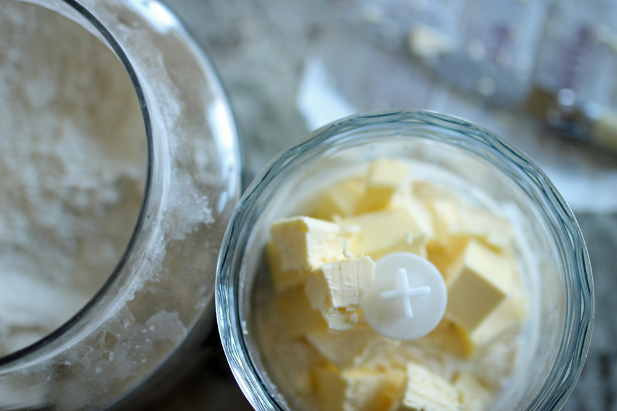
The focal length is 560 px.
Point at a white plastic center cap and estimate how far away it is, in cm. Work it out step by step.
Position in the image: (405, 297)
Edges: (392, 338), (418, 255)
Size in pixels = √((418 - 392)² + (338 - 255)²) = 87 px
Physical size ≈ 2.3 cm
Depth = focal length × physical size / size in pixels = 560 × 2.3 / 87 = 14.8 cm
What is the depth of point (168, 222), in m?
0.147
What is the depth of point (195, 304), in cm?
15.5
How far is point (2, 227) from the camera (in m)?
0.186
